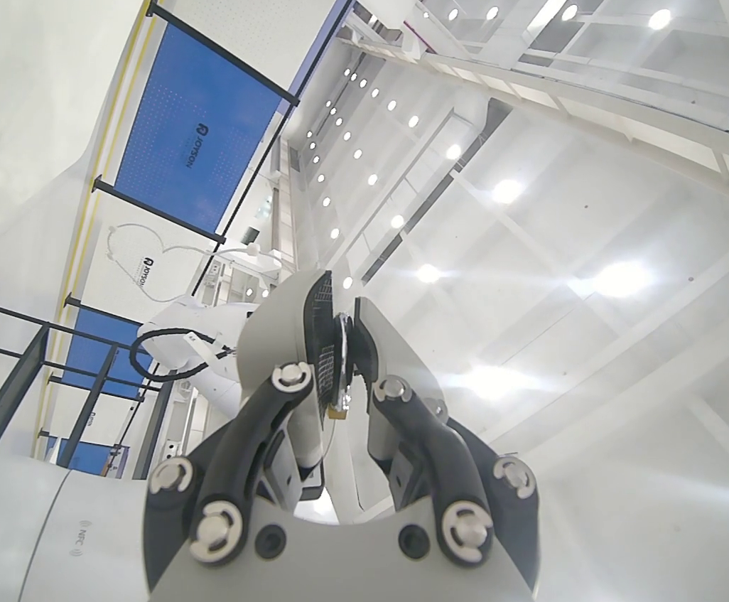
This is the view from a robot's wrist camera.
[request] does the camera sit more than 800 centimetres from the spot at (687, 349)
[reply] No.
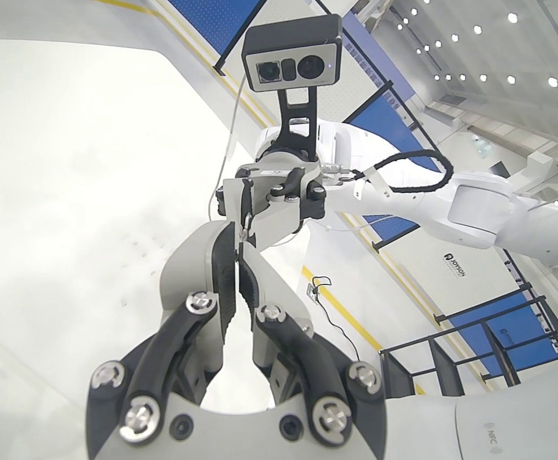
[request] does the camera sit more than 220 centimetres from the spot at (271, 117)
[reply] Yes.
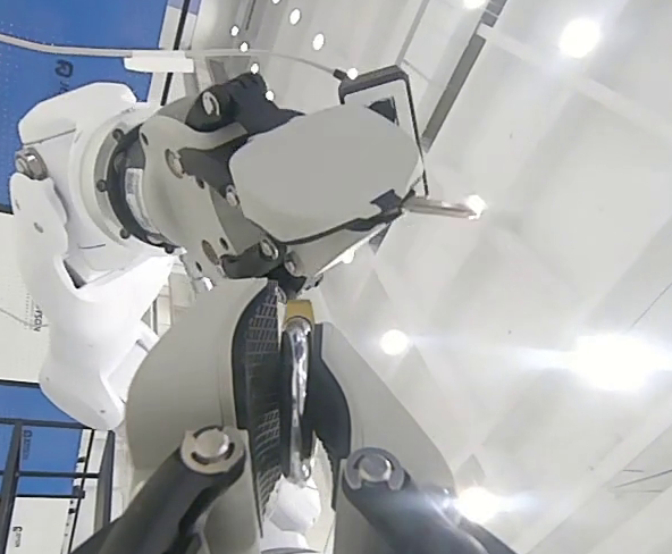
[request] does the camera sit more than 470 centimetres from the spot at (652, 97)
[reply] Yes.
